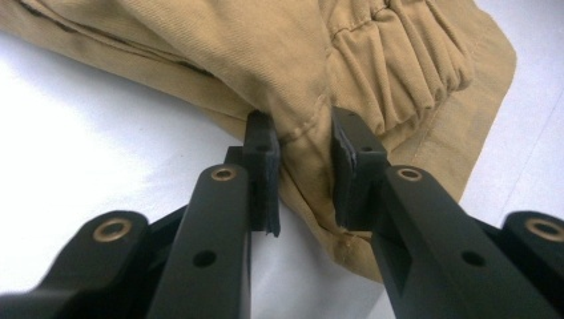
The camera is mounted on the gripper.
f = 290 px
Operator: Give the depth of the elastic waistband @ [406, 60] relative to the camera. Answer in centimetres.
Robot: The camera is 9.8 cm from the elastic waistband @ [406, 60].
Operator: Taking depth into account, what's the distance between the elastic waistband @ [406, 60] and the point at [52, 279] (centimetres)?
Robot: 10.9 cm or so.
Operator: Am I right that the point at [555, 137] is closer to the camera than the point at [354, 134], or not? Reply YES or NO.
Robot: NO
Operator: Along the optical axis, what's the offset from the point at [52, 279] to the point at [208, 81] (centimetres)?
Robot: by 4.9 cm
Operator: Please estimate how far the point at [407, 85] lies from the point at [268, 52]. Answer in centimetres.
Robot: ~5.0 cm
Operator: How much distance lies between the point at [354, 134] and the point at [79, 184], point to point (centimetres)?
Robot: About 9.2 cm apart.
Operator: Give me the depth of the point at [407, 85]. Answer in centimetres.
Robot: That's 9.7 cm.
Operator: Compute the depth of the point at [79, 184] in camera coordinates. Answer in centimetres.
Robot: Close to 9.7 cm.
